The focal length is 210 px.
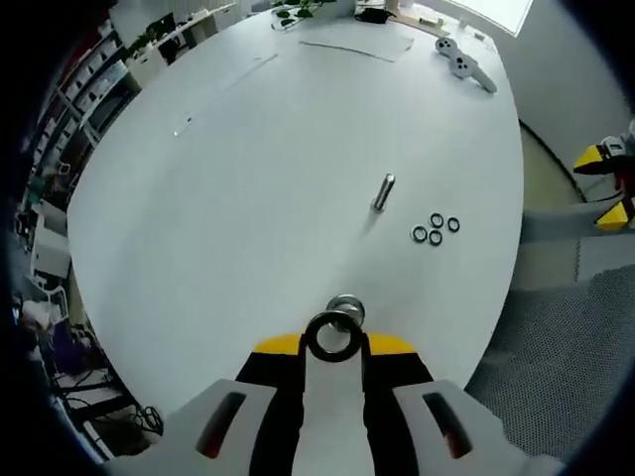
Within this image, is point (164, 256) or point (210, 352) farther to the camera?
point (164, 256)

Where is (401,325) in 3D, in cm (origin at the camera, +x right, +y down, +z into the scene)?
(7.2, 8.6, 19.2)

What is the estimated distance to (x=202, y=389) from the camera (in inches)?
6.84

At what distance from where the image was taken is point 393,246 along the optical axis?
21.3 centimetres

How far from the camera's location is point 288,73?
0.30m

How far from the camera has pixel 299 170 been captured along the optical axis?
0.24 m

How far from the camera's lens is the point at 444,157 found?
24.1 centimetres

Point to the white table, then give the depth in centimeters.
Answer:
(248, 178), 23.7 centimeters

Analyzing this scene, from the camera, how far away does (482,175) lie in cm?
23.5

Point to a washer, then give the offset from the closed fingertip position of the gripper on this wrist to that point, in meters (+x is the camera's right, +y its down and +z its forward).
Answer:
(331, 335), offset (0.004, 0.042, 0.068)

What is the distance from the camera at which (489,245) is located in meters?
0.21

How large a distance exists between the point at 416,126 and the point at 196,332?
0.40 metres

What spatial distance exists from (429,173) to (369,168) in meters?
0.08

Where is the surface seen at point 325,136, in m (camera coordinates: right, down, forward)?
(-0.006, -0.137, 0.250)

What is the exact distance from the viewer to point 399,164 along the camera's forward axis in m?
0.24

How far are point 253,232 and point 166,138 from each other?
0.30 meters

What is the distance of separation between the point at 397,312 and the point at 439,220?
0.375ft

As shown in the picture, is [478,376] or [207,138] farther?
[207,138]

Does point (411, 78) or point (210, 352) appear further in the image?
point (411, 78)
